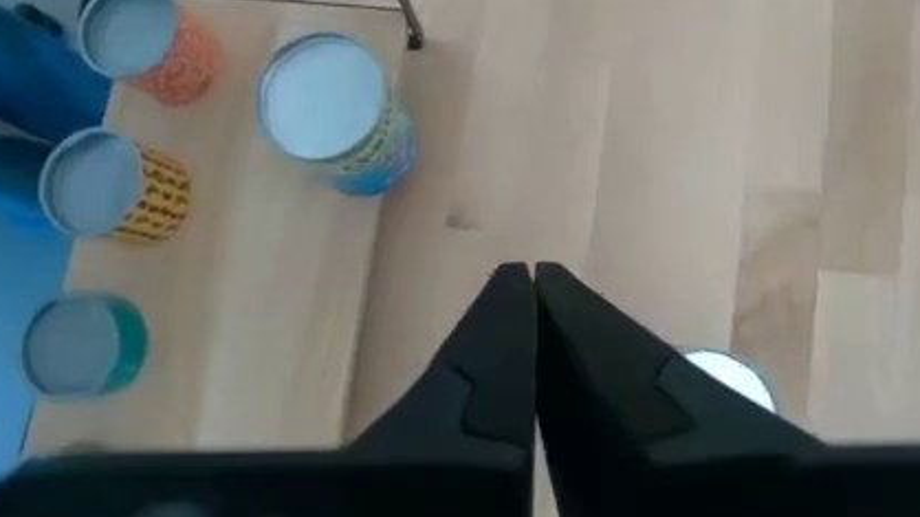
Q1. Grasp planning: width of the yellow-patterned can near (x=115, y=188)?
A1. Approximately 2.3 in.

Q2. Find the distance between the yellow-patterned can near (x=115, y=188) and the camera.
A2. Around 16.0 in.

